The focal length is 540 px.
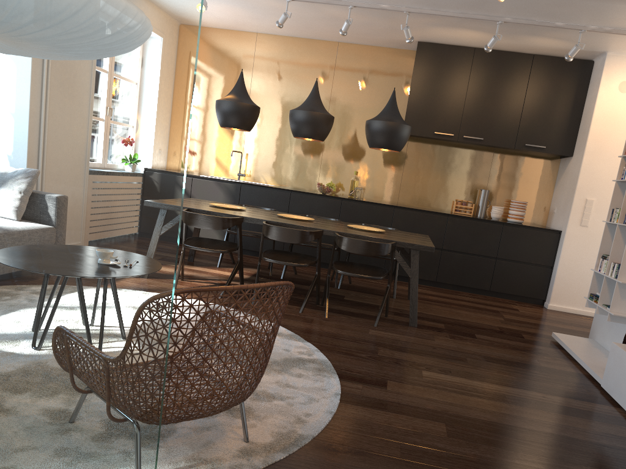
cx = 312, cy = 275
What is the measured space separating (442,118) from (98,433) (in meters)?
6.06

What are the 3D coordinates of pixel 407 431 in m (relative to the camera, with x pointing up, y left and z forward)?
(-0.73, -0.44, 2.52)

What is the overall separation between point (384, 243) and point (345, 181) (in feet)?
10.2

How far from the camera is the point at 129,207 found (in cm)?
94

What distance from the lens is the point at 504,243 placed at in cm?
624

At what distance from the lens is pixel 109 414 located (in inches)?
39.6

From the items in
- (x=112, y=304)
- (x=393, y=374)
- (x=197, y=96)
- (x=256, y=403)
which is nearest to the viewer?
(x=112, y=304)

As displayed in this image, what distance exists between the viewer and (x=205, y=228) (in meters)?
4.34

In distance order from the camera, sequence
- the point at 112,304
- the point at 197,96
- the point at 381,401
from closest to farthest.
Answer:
the point at 112,304
the point at 381,401
the point at 197,96

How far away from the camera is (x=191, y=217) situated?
4.34m

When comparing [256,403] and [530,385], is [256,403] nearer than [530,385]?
Yes

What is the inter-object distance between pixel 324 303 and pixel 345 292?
2.12ft

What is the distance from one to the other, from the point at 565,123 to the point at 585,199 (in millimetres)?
950

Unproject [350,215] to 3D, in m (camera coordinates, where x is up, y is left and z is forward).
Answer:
(0.71, -0.45, 6.47)

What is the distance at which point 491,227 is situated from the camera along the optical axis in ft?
20.4

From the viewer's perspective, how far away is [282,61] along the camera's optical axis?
6999 millimetres

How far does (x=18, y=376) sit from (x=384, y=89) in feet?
21.4

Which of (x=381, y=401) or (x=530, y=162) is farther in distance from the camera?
(x=530, y=162)

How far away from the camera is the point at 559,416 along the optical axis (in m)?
2.99

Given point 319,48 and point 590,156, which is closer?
point 590,156

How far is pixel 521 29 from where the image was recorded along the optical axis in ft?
17.5

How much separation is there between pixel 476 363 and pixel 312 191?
3.93 metres

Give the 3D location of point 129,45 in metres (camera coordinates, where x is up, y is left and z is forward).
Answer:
(0.38, 0.30, 0.89)
